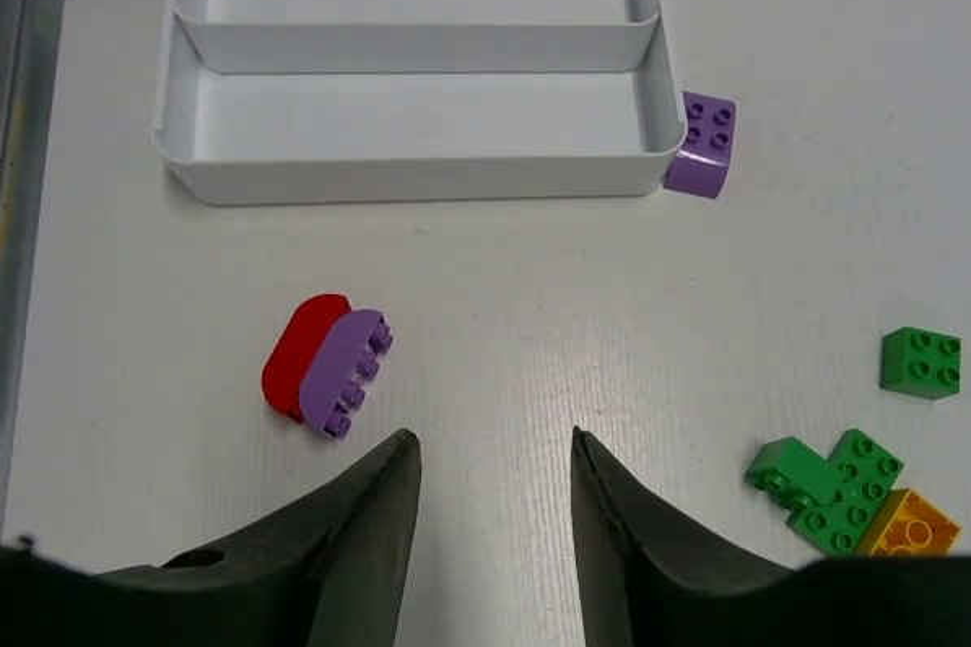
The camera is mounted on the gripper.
Imagine showing someone this image flipped left-to-right; which object would they see farther left, the purple lego at (345, 361) or the small green brick at (801, 480)? the small green brick
Would the claim 'the green lego at (919, 358) sits to the left of the red lego at (287, 366) from the camera's view' be a mistake? yes
If the small green brick at (801, 480) were dragged vertically to the bottom of the photo, would the bottom-right quarter contain it? yes
Which side of the green lego at (919, 358), right or left in the image, would need padding to protect it from a sideways knock against the red lego at (287, 366)? left
